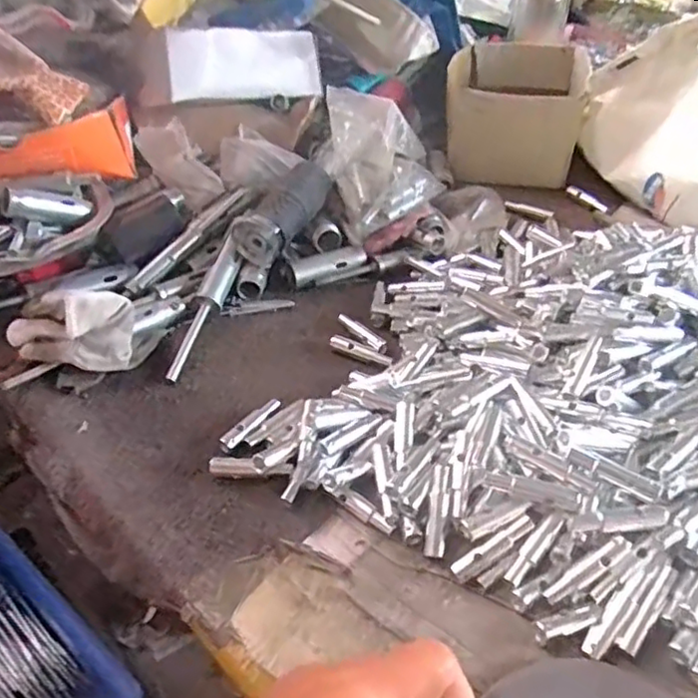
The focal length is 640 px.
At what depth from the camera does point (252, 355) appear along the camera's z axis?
0.486 metres

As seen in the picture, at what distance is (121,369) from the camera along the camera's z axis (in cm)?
46.0

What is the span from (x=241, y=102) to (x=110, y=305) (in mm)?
287

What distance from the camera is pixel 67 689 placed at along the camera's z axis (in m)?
0.597

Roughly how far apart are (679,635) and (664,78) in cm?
49.4

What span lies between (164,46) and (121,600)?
24.66 inches

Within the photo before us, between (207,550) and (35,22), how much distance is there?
54.3 centimetres

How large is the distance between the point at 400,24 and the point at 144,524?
55.1cm

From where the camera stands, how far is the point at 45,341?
45.3cm

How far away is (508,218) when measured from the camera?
0.617 meters

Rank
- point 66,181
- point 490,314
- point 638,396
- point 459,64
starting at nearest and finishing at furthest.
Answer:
1. point 638,396
2. point 490,314
3. point 66,181
4. point 459,64

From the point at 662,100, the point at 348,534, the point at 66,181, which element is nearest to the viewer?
the point at 348,534

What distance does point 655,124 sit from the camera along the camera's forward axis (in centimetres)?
60.2

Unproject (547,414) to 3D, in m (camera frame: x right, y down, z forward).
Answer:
(0.125, 0.041, 0.400)

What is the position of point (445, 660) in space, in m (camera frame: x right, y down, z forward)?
(0.040, 0.128, 0.262)

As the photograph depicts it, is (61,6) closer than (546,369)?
No

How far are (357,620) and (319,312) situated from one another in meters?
0.268

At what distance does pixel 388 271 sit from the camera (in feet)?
1.848

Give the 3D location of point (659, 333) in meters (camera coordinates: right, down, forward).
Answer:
(0.212, -0.011, 0.434)

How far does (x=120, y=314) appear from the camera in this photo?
461 millimetres

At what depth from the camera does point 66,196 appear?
53.2cm

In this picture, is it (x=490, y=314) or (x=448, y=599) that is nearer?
(x=448, y=599)
